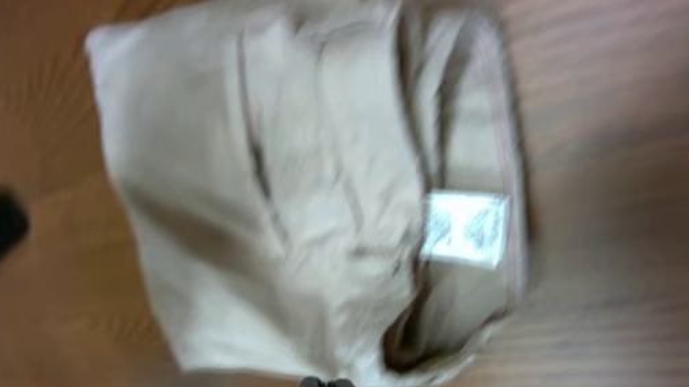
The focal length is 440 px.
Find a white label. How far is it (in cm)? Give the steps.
Location: (466, 215)
Edges: (425, 224), (504, 232)
Size in the image = √((504 − 425)² + (232 − 224)²) = 79 px
Physical size ≈ 4.1 cm
Depth = focal length × physical size / size in the image = 440 × 4.1 / 79 = 22.8 cm
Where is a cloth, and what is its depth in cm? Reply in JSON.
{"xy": [299, 110], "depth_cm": 26.1}
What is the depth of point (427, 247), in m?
0.252
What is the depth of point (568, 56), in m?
0.213
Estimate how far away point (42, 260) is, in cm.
59.3
